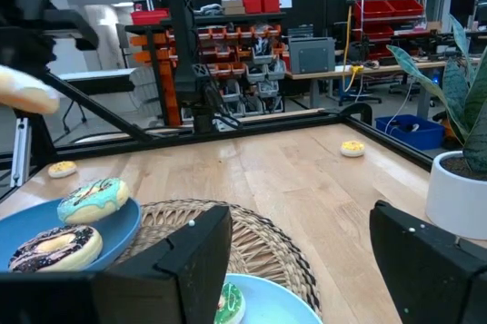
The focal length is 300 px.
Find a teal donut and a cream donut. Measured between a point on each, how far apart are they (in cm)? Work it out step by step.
Teal donut: at (95, 193), depth ≈ 35.9 cm
Cream donut: at (62, 169), depth ≈ 58.3 cm
Gap in the image plane ≈ 20.6 cm
Depth gap = 58.3 − 35.9 = 22.4 cm
Straight-line distance = √(gap in the image plane² + depth gap²) = √(20.6² + 22.4²) = 30.4 cm
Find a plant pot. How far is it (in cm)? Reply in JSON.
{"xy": [472, 205], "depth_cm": 32.8}
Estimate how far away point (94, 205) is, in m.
0.348
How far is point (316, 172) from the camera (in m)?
0.528
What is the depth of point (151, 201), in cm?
46.9
